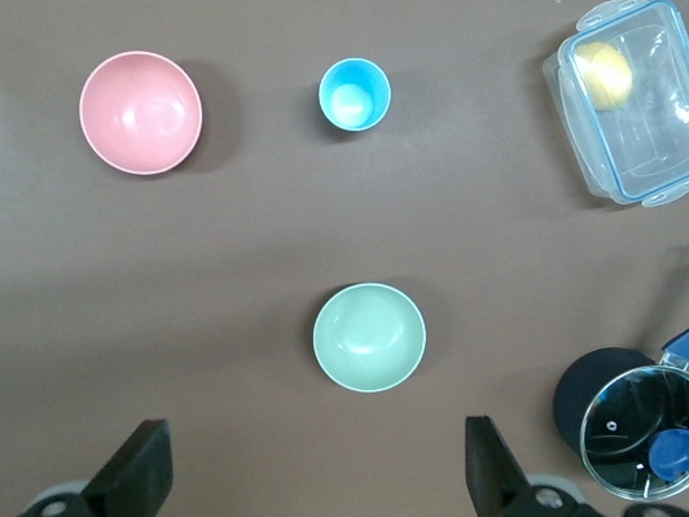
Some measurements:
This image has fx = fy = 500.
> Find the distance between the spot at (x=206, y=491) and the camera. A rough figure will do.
68 centimeters
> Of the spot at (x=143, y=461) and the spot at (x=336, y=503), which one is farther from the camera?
the spot at (x=336, y=503)
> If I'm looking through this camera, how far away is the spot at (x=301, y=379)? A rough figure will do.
66 centimeters
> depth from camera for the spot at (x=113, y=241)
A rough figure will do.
63 centimeters
